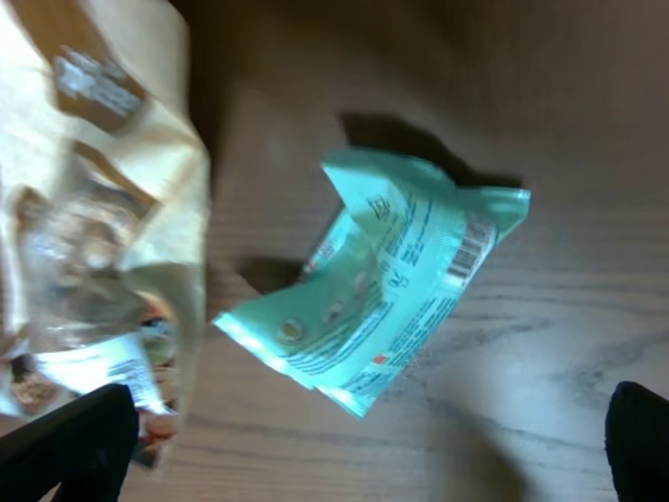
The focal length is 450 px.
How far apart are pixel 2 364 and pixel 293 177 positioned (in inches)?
8.65

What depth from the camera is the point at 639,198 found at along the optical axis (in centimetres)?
18.2

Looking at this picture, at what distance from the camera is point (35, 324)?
0.198 meters

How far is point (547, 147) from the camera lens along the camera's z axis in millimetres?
182

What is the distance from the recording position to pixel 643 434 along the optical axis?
79 mm

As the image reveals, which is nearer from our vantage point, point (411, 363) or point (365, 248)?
point (365, 248)

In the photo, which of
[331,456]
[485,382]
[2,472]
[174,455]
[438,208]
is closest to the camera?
[2,472]

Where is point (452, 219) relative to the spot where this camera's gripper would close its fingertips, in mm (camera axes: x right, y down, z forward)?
(41, -45, 68)

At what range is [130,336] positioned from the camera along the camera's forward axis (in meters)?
0.195

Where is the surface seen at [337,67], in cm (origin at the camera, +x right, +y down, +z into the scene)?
(0.2, -7.6, 18.7)

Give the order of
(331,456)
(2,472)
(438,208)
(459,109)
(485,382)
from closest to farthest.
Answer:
(2,472) → (438,208) → (459,109) → (485,382) → (331,456)

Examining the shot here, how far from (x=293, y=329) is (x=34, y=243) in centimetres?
11.4

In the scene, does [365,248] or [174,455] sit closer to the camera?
[365,248]

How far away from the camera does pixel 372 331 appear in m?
0.170

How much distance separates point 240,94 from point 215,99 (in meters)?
0.012

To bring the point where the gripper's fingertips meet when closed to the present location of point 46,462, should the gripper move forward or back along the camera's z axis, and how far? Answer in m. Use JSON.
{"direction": "back", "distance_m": 0.025}

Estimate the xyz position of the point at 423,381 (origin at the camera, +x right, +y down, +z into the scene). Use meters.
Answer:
(0.045, 0.066, 0.228)

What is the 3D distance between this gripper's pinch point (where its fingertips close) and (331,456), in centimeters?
17.9

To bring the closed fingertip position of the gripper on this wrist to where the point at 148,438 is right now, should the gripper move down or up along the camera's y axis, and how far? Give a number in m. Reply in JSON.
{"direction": "down", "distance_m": 0.047}

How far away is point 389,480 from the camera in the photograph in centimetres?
25.3

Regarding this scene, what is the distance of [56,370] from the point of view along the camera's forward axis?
7.71 inches

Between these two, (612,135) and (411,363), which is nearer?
(612,135)

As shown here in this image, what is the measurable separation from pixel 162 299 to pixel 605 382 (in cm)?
21.2

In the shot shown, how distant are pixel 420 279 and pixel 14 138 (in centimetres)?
20.4

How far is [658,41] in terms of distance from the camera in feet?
0.536

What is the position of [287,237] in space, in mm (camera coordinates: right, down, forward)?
(-22, -6, 215)
